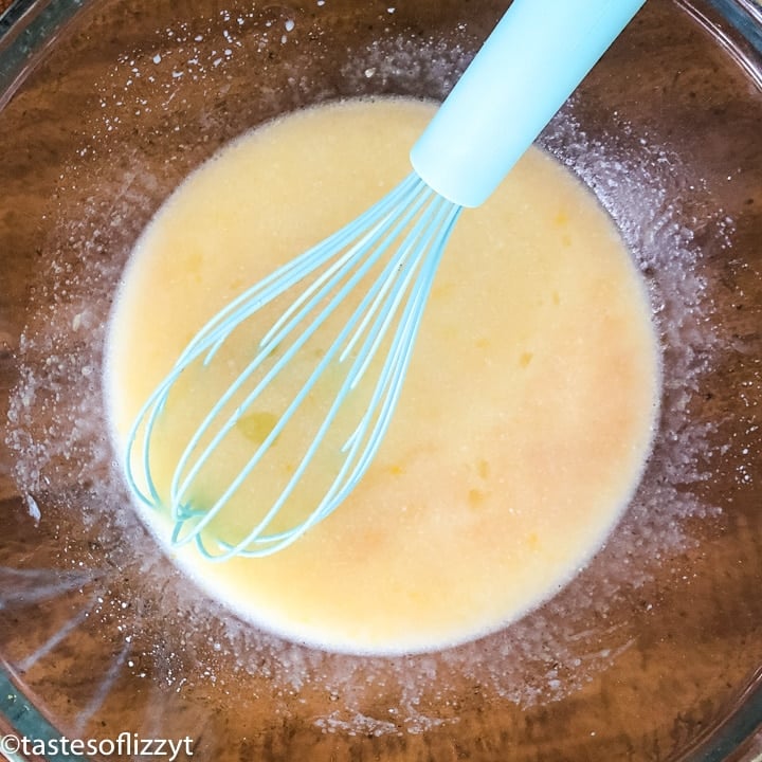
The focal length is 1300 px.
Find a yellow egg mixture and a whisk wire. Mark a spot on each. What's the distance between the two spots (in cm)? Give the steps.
Yellow egg mixture: at (467, 400), depth ≈ 38.0 cm
Whisk wire: at (352, 338), depth ≈ 35.2 cm
Difference in the image plane ≈ 3.7 cm
Depth difference = 38.0 - 35.2 = 2.8 cm
Straight-line distance = √(difference in the image plane² + depth difference²) = √(3.7² + 2.8²) = 4.6 cm
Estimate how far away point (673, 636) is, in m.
0.369
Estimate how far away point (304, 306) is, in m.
0.380
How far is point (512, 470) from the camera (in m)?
0.383
